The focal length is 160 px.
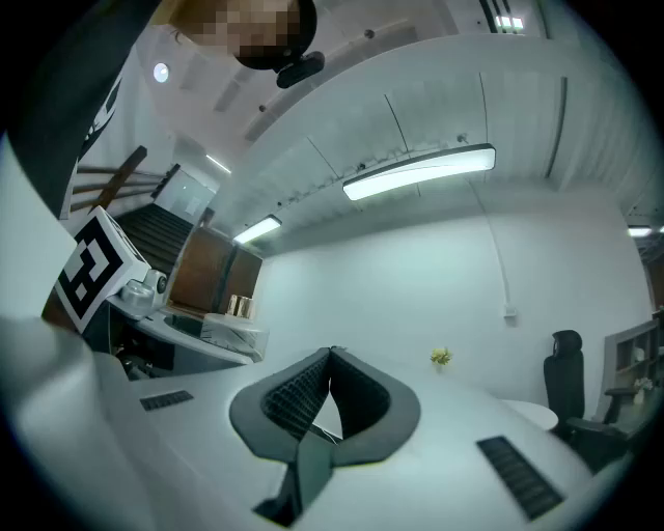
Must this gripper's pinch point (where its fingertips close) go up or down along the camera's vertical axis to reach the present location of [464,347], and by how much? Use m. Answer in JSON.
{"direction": "down", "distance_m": 0.520}

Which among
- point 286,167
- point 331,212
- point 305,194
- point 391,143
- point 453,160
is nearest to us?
point 453,160

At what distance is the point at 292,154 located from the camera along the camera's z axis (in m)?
1.286

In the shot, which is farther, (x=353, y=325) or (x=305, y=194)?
(x=305, y=194)

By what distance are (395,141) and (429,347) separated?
1637 mm

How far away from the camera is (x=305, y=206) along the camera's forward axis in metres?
1.975

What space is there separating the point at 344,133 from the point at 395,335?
169.0 cm

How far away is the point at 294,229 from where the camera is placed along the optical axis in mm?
2501

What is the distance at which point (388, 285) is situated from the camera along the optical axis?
1.329m

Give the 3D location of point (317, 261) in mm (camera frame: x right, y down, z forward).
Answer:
(-187, -35, 1943)

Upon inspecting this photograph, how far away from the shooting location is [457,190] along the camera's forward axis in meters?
1.273

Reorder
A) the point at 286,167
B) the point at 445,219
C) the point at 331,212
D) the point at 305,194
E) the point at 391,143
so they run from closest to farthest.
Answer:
1. the point at 391,143
2. the point at 445,219
3. the point at 286,167
4. the point at 305,194
5. the point at 331,212

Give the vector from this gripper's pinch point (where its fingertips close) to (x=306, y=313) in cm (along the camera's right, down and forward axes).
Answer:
(-29.0, 50.1, 159.3)

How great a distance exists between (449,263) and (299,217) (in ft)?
6.316

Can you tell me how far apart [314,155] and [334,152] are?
189mm

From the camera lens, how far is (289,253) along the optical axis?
7.785ft

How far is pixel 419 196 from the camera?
150.1 centimetres

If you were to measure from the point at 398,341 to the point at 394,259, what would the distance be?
71.6 centimetres

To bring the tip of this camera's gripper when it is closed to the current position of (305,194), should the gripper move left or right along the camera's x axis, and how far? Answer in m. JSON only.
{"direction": "left", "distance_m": 0.318}

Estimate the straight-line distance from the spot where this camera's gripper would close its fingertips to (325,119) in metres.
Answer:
1.251

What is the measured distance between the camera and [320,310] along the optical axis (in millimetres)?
1617

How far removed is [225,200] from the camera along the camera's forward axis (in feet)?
5.393

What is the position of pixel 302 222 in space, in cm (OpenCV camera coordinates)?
(-46.2, -64.1, 229.6)

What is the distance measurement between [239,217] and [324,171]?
1.694m

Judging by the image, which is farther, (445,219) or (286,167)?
(286,167)

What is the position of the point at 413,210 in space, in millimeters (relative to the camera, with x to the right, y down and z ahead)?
(844, -574, 1483)

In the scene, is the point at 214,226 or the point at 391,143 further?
the point at 214,226
